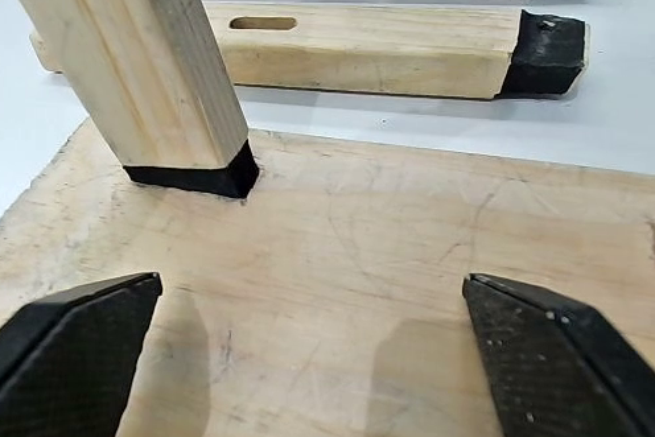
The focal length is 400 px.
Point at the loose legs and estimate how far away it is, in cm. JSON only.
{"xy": [374, 44], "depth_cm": 14.5}
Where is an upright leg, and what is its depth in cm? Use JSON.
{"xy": [123, 46], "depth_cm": 9.2}
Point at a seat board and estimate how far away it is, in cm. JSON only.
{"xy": [400, 313], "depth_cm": 10.1}
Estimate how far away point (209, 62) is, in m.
0.102
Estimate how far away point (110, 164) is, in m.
0.131
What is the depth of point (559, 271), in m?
0.102
